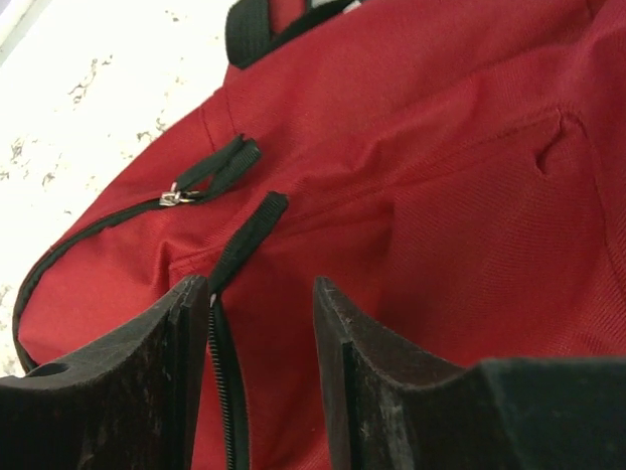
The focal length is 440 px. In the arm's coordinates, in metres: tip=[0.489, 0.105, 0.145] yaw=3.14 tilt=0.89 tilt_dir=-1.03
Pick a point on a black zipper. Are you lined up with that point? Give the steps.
Black zipper: pixel (226, 379)
Spot straight below the gripper: (300, 269)
Gap right in the picture ≈ -0.016 m
Gap up in the picture ≈ -0.038 m
Picture right, in the arm's axes = (cos(yaw), sin(yaw)) = (cos(3.14), sin(3.14)) = (-1.000, 0.002)
Picture up, in the arm's axes = (-sin(yaw), cos(yaw)) = (-0.002, -1.000)
Move = gap right × picture right + gap up × picture up = -0.016 × (-1.000, 0.002) + (-0.038) × (-0.002, -1.000) = (0.016, 0.038) m
Goal = tip + move = (0.489, 0.105) + (0.016, 0.038) = (0.505, 0.143) m
Length of the move = √(0.016² + 0.038²) = 0.041 m
Lined up (within 0.02 m)? 0.041 ≥ 0.02, so no
